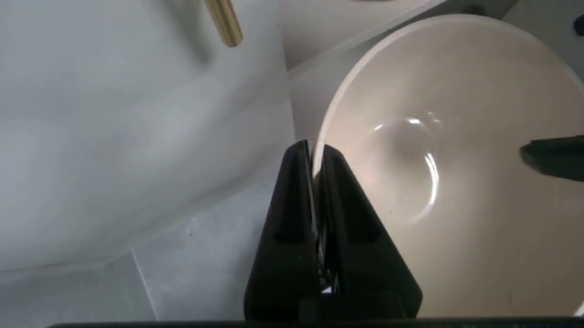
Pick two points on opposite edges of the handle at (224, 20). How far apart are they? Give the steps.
Actual size ≈ 1.1 cm
Edges: (215, 25), (236, 16)
Apparent size = √((236 − 215)² + (25 − 16)²) = 23 px
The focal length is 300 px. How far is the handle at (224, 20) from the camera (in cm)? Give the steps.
Distance = focal length × actual size ÷ apparent size = 300 × 1.1 ÷ 23 = 14.3 cm
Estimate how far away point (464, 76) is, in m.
0.148
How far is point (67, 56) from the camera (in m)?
0.153
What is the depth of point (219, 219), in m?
0.674
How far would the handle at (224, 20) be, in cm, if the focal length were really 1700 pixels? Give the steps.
Distance = focal length × actual size ÷ apparent size = 1700 × 1.1 ÷ 23 = 81.3 cm
